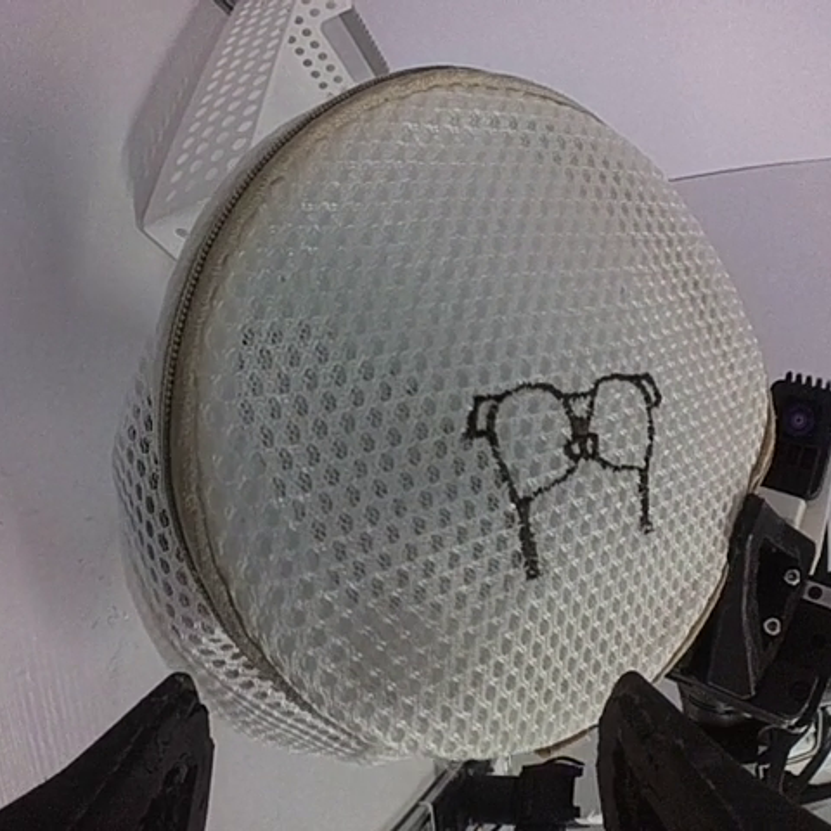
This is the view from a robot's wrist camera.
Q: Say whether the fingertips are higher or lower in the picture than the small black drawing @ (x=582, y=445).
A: In the picture, the fingertips appear lower than the small black drawing @ (x=582, y=445).
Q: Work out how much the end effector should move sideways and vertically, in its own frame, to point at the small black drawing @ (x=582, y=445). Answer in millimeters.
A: The alignment correction needed for the small black drawing @ (x=582, y=445) in the gripper's frame is 35mm right and 32mm up.
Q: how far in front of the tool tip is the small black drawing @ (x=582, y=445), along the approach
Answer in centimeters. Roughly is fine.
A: Along the gripper's pointing direction, the small black drawing @ (x=582, y=445) lies ahead of the fingertips by 4cm.
